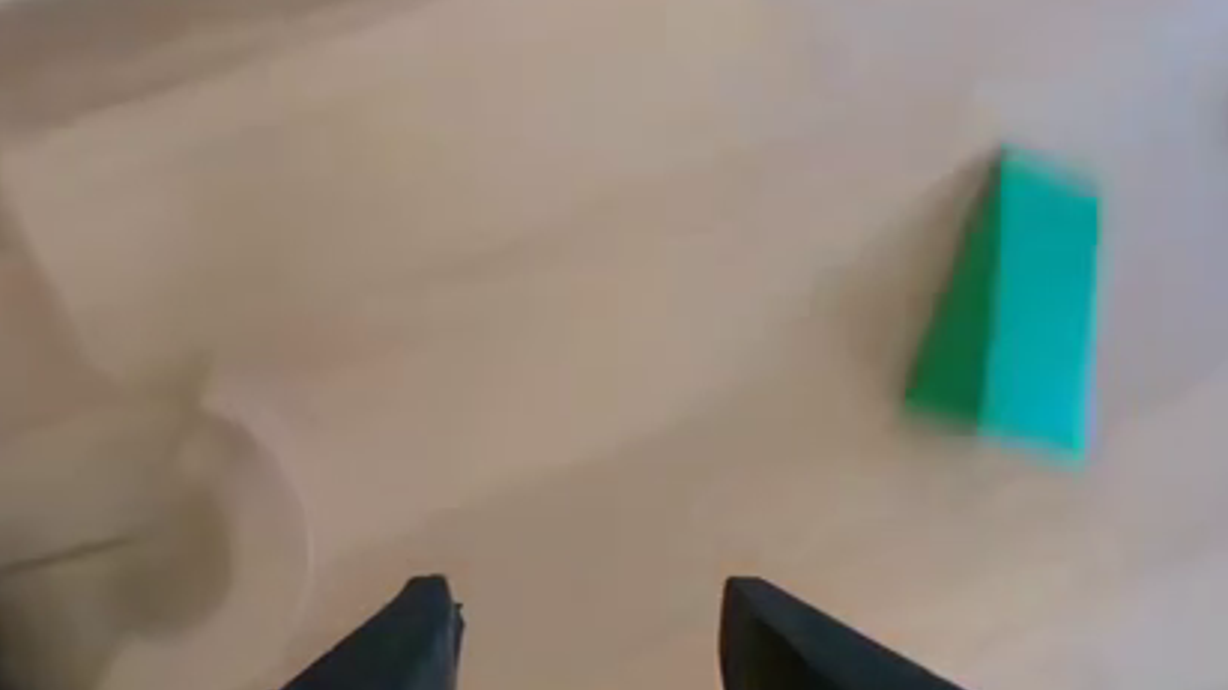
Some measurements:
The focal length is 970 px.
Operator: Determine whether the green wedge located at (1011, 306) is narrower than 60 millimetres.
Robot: Yes
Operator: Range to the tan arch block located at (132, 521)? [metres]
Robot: It's 0.19 metres away.
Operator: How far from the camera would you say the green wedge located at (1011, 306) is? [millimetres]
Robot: Roughly 209 millimetres from the viewpoint.
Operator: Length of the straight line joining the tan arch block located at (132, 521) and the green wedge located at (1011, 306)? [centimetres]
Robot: Close to 19 centimetres.
